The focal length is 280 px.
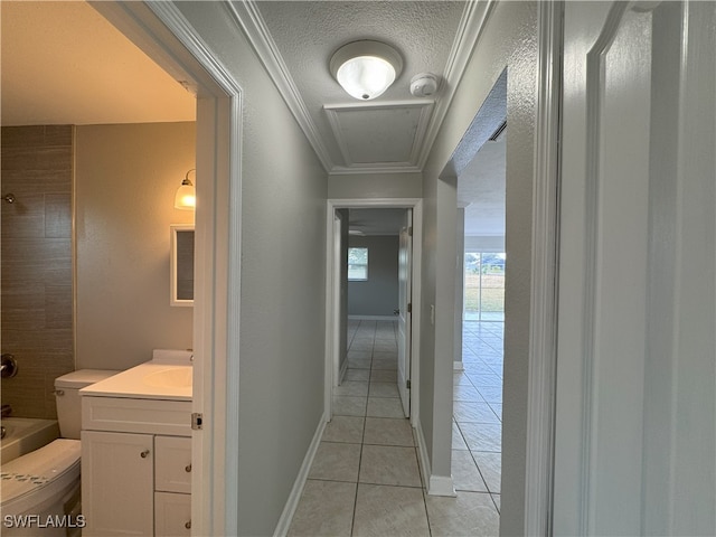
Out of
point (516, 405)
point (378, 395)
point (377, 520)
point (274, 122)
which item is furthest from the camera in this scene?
point (378, 395)

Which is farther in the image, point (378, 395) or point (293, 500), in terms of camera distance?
point (378, 395)

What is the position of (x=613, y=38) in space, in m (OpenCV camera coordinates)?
(0.42, -0.37, 0.46)

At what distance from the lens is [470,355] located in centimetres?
520

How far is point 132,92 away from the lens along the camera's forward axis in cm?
161

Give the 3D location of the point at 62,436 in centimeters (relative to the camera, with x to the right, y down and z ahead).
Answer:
(-189, 108, 180)

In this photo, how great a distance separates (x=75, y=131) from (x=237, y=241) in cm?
193

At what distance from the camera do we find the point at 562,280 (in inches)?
22.7

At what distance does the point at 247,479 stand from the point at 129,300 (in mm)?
1538

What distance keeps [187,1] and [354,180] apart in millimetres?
1946

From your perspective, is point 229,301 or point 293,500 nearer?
point 229,301

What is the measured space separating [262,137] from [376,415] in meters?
2.70

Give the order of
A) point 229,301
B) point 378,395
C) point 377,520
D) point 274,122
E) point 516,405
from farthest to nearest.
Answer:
point 378,395
point 377,520
point 274,122
point 229,301
point 516,405

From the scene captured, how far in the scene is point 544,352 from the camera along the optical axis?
0.62 metres

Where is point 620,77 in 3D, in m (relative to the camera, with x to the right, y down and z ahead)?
(0.41, -0.30, 0.44)

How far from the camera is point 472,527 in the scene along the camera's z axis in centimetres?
162

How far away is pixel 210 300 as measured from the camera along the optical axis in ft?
3.21

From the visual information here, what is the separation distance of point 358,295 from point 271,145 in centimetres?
725

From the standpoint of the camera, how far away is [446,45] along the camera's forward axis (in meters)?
1.18

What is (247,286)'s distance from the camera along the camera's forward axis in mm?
1115

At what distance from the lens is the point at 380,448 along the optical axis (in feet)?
7.63

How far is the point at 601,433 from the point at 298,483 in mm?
1900

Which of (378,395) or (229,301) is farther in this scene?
(378,395)
